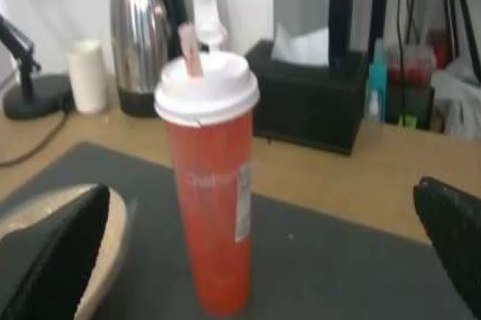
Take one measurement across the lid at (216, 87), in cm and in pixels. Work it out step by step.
Physical span: about 8.6 cm
Endpoints: (155, 97), (256, 81)
Apparent span = sqrt((256 - 155)^2 + (97 - 81)^2) = 102 px
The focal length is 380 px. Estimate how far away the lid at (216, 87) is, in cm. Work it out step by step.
Distance = focal length * physical span / apparent span = 380 * 8.6 / 102 = 32.0 cm
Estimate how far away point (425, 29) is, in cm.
255.3
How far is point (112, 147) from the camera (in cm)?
65.7
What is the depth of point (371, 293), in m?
0.40
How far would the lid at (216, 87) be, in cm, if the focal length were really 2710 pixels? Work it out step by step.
Distance = focal length * physical span / apparent span = 2710 * 8.6 / 102 = 228.5 cm
